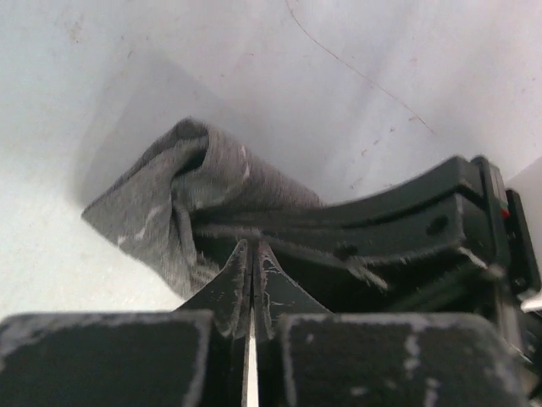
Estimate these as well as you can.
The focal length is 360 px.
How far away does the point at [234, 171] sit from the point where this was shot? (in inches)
6.2 inches
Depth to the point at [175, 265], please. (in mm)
167 millimeters
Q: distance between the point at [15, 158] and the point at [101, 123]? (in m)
0.037 meters
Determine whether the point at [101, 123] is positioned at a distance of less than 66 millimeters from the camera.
no
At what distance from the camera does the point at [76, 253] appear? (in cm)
16.7 centimeters
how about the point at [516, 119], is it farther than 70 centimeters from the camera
no
